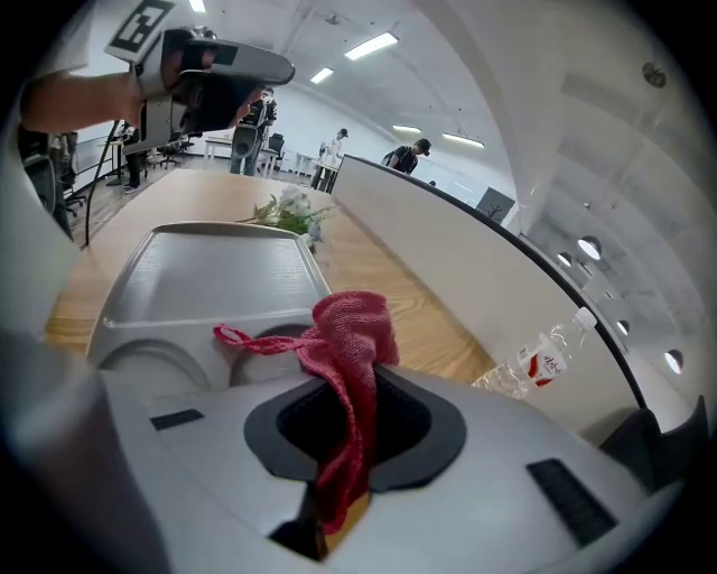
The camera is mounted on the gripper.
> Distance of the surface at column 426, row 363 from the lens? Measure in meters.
approximately 0.265 meters
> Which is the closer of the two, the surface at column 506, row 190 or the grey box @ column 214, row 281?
the grey box @ column 214, row 281
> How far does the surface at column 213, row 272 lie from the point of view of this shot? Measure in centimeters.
approximately 13.0 centimeters
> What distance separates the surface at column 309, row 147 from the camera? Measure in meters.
approximately 4.334 meters
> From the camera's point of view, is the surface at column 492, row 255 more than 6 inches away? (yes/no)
yes
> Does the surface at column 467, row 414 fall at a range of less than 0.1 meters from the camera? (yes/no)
yes
